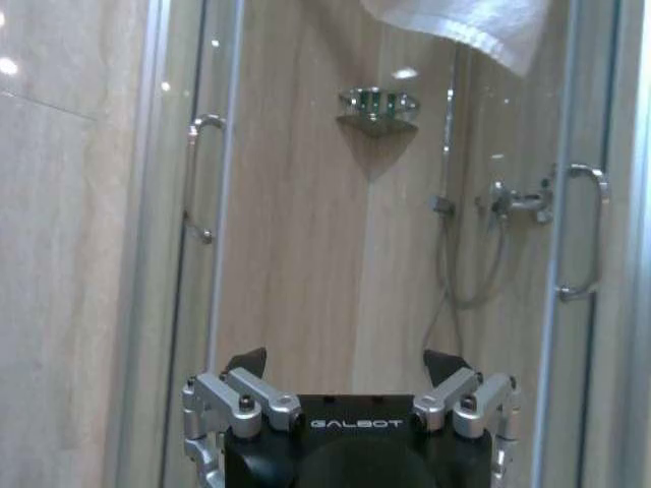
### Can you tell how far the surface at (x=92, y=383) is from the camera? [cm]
80.8 cm

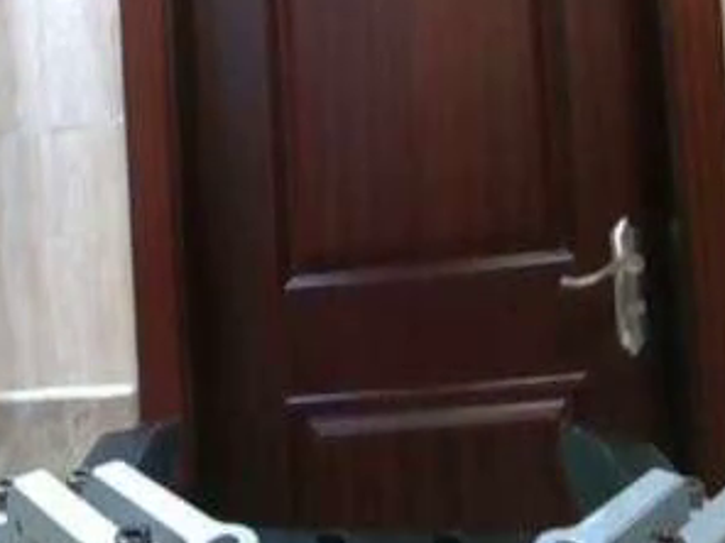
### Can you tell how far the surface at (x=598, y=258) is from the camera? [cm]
118.3 cm

